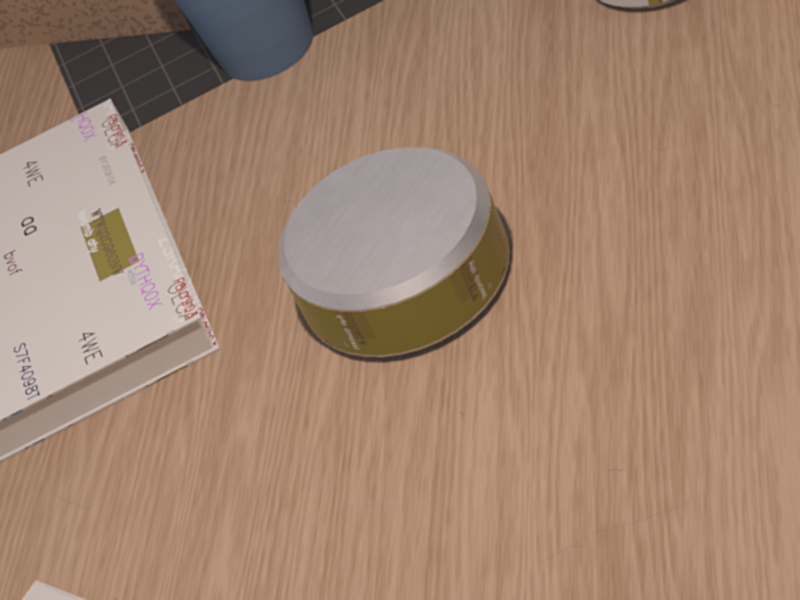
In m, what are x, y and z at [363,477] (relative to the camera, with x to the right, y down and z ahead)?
(-0.013, 0.063, 0.605)

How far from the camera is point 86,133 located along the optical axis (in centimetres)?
77.0

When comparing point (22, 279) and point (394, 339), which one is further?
point (22, 279)

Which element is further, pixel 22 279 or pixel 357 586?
pixel 22 279

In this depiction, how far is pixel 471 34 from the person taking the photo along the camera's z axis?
76.1cm

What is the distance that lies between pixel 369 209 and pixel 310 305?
45mm

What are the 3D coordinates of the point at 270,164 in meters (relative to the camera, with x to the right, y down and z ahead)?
(-0.057, -0.059, 0.744)

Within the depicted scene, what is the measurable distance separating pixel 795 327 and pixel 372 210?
0.540ft

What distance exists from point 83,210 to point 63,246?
21 millimetres

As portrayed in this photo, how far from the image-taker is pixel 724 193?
2.110 ft

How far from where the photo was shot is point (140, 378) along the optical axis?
0.671 m

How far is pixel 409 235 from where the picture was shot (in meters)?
0.631

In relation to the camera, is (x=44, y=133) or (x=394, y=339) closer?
(x=394, y=339)

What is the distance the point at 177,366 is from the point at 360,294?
0.317 ft

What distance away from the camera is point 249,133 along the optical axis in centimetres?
76.4

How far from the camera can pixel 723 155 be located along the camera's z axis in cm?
65.7

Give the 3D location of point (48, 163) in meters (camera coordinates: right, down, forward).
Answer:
(-0.158, -0.061, 0.763)

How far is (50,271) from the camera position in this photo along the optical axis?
2.329ft

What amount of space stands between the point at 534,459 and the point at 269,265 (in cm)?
16.6

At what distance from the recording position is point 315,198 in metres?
0.663

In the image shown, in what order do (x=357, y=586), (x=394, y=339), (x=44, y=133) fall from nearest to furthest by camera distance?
(x=357, y=586), (x=394, y=339), (x=44, y=133)

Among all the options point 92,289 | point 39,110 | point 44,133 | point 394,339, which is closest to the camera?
point 394,339
